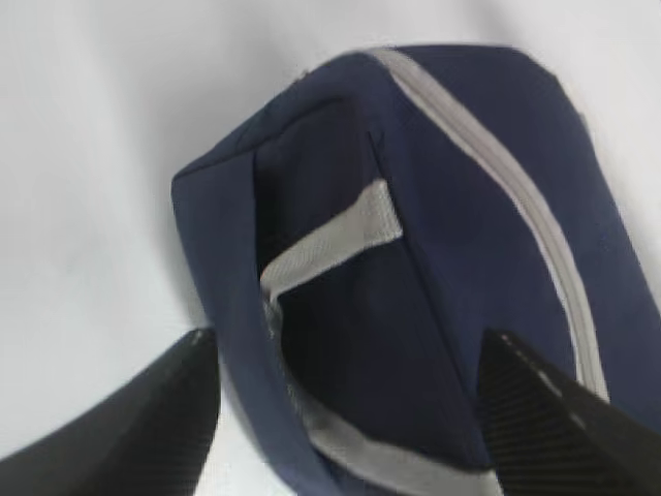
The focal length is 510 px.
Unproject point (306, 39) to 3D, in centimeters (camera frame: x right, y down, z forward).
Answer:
(-1.9, -14.9, 39.6)

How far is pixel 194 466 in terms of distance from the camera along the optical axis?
10.4 centimetres

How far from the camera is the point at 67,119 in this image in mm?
311

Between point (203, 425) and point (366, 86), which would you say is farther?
point (366, 86)

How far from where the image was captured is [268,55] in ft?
1.245

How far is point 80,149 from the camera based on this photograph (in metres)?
0.310

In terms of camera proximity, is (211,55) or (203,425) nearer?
(203,425)

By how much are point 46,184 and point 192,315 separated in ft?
0.376

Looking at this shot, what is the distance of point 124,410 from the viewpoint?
0.083 m

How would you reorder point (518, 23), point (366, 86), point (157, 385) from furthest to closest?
point (518, 23) > point (366, 86) > point (157, 385)

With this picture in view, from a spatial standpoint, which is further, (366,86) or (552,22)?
(552,22)

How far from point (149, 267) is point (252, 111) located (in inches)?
5.23

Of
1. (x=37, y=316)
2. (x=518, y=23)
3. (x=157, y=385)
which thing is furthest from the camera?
(x=518, y=23)

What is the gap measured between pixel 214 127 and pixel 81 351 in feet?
0.538

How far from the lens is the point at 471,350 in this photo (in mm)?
174

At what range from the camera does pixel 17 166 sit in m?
0.295

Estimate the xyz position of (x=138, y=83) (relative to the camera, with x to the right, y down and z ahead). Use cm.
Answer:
(-12.5, -9.7, 33.3)

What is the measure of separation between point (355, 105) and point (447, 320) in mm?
79

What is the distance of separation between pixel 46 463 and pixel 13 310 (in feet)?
0.835

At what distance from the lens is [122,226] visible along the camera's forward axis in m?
0.313

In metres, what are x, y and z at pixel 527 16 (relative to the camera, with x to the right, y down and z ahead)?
(0.192, -0.210, 0.500)

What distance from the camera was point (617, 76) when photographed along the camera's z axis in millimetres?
541

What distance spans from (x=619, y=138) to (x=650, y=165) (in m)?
0.051
